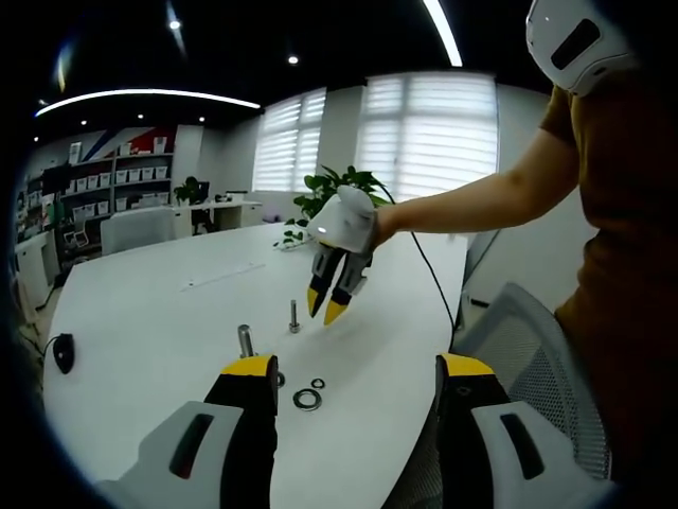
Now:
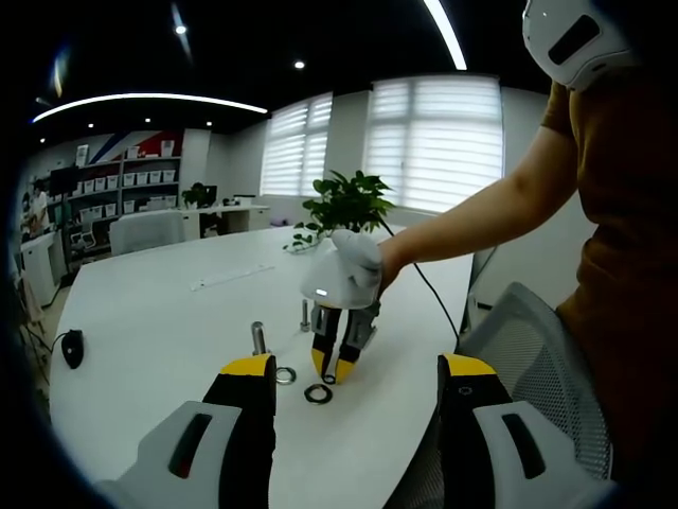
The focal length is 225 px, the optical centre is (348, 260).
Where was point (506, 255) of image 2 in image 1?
[501, 254]
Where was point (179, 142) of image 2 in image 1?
[171, 138]
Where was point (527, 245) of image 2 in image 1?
[520, 242]
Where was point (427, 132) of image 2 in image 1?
[421, 127]
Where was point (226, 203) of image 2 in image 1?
[218, 199]
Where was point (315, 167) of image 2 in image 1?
[307, 162]
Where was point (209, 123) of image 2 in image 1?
[201, 119]
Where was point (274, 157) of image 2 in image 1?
[267, 153]
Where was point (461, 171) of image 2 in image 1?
[455, 167]
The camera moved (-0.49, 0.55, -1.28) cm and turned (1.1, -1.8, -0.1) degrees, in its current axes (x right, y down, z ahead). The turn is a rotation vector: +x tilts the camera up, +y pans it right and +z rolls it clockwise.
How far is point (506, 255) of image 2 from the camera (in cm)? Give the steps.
Same point in image 1: (501, 254)
Lens distortion: too large to triangulate
Depth by eye ≈ 186.3 cm
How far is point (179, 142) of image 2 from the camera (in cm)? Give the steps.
Same point in image 1: (171, 138)
Lens distortion: too large to triangulate
Depth by eye ≈ 293.2 cm
